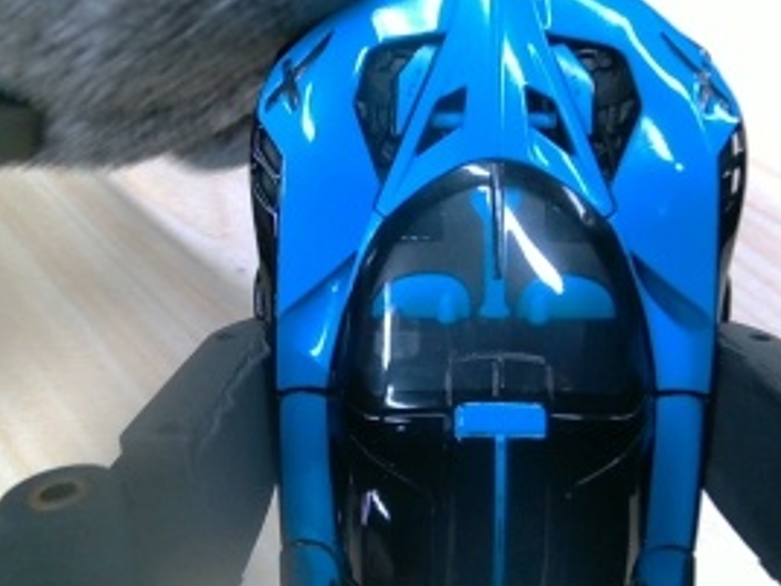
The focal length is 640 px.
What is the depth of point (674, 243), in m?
0.077
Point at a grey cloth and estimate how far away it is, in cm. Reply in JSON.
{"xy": [135, 51], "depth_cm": 9.6}
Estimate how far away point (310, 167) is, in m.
0.076
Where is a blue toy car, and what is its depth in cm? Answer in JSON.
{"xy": [499, 144], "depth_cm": 7.4}
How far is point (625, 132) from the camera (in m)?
0.076
